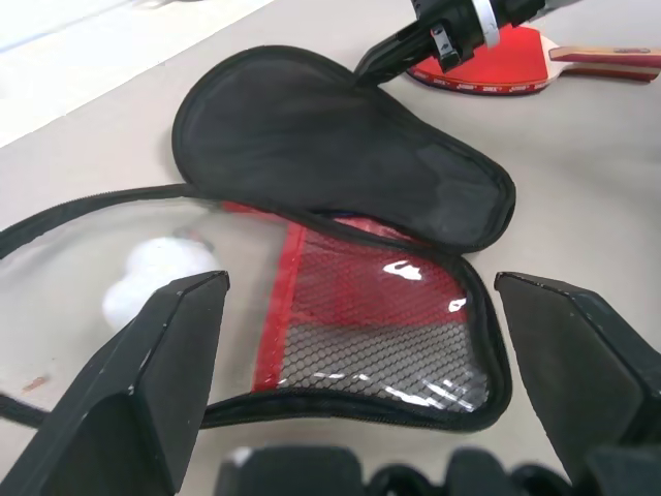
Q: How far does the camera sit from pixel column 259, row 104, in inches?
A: That's 13.3 in.
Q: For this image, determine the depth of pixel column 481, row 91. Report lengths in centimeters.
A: That's 36.7 cm.
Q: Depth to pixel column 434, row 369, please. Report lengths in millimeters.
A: Somewhere near 192 mm.
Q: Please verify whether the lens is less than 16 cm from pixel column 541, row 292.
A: Yes
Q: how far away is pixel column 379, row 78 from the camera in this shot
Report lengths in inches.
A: 13.1 in, roughly.
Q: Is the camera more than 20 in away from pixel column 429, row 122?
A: No
